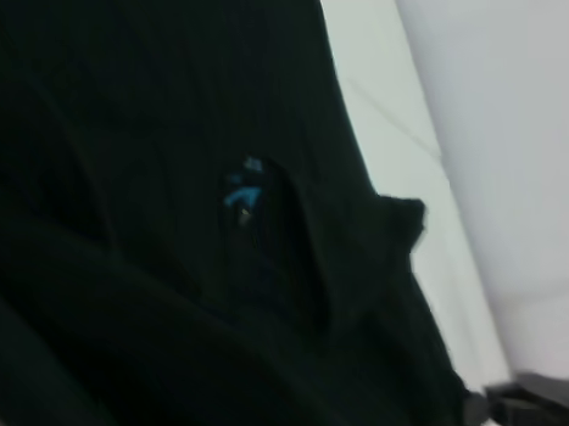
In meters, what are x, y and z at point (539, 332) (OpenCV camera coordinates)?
(0.293, 0.139, 0.885)

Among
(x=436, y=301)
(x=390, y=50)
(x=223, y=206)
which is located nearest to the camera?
(x=223, y=206)

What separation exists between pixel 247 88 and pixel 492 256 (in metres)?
0.579

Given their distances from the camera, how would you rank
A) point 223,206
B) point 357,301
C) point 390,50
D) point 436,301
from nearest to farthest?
point 223,206 < point 357,301 < point 436,301 < point 390,50

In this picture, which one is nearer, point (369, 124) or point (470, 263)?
point (369, 124)

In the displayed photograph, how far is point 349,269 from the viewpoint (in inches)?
18.19

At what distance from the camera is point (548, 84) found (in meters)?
0.909

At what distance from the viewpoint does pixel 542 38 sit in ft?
3.015

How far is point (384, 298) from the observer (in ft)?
1.635

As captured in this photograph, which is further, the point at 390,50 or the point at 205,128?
the point at 390,50

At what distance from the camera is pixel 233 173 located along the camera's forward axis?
1.216 ft

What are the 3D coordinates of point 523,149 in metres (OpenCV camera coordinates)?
(0.287, -0.077, 0.915)

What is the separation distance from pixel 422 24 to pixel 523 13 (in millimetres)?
126

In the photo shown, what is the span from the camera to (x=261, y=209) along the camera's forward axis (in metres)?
0.385

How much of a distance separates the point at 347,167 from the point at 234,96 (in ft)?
0.494

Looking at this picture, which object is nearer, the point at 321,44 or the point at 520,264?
the point at 321,44

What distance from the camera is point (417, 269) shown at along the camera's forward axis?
0.645m

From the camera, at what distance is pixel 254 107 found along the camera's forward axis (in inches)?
16.43

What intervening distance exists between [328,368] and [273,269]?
66 mm

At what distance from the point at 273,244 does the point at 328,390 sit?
0.269 feet

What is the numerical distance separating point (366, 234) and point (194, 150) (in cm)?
20.3

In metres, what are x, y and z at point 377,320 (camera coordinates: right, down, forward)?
(0.058, 0.068, 0.474)

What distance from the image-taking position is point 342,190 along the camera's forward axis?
50.2cm
